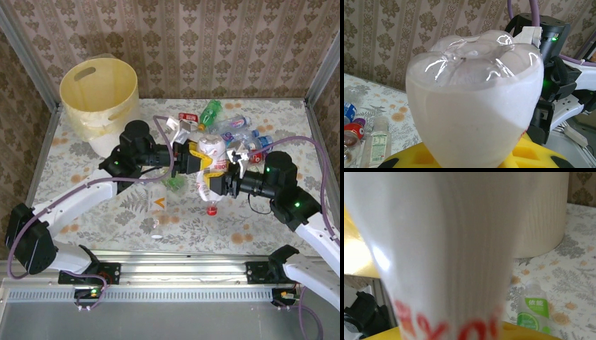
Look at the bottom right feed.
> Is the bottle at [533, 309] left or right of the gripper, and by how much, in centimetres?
Right by 15.1 cm.
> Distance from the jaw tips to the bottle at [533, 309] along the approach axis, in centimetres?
19.2 cm.
